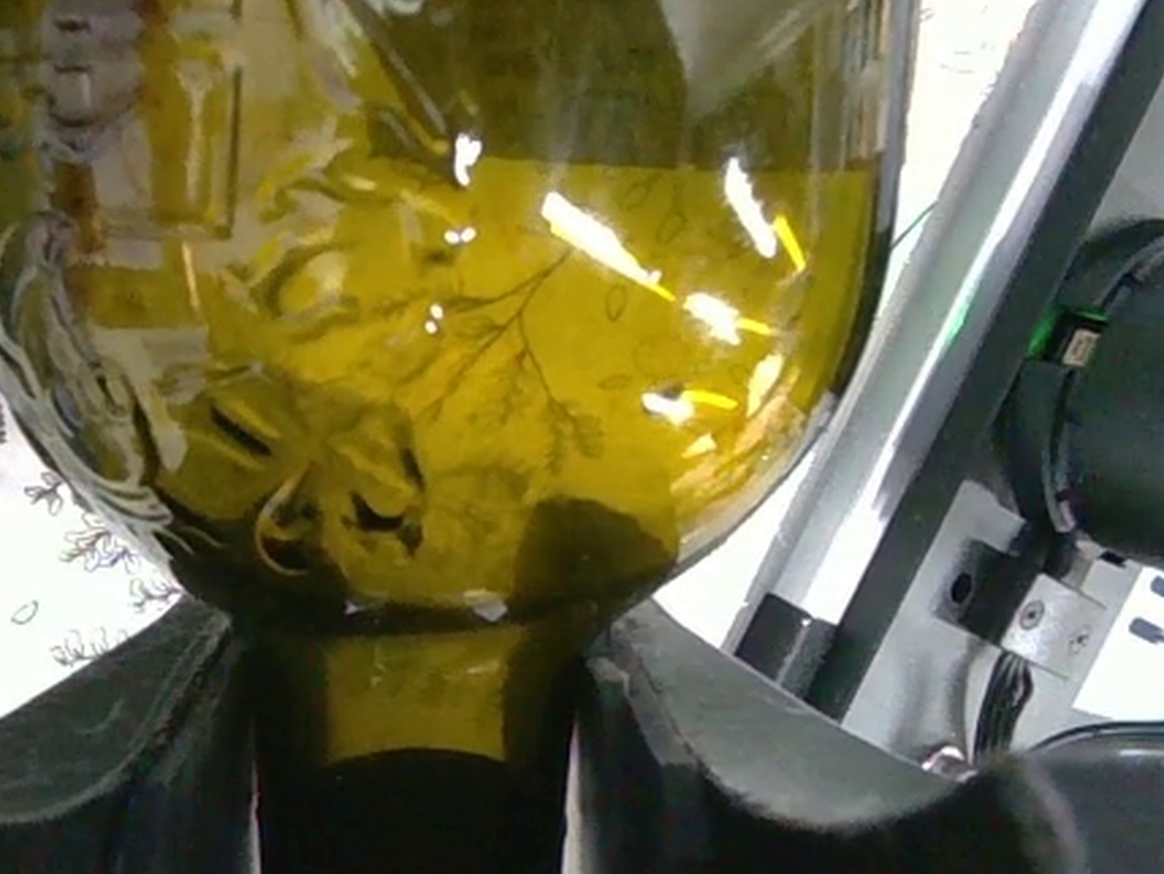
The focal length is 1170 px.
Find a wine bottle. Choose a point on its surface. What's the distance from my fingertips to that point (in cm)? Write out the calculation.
Where the fingertips would meet: at (433, 545), depth ≈ 14.9 cm
Wine bottle: at (416, 223), depth ≈ 7.4 cm
Ahead = object depth − fingertip depth = 7.4 − 14.9 = -7.5 cm
Right of the fingertips ≈ 0.0 cm
Down from the fingertips ≈ -3.0 cm
Total distance = √(ahead² + right² + down²) = √((-7.5)² + 0.0² + (-3.0)²) = 8.1 cm
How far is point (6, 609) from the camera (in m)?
0.158
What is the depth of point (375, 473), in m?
0.079
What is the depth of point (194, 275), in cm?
7.6
